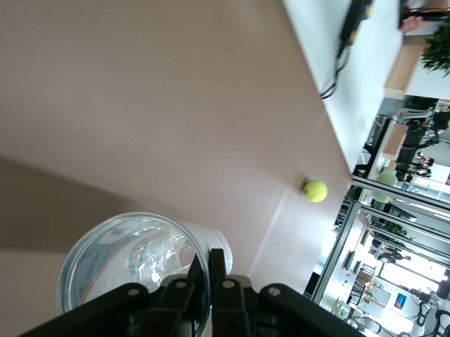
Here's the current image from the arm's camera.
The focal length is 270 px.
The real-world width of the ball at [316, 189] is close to 7cm.
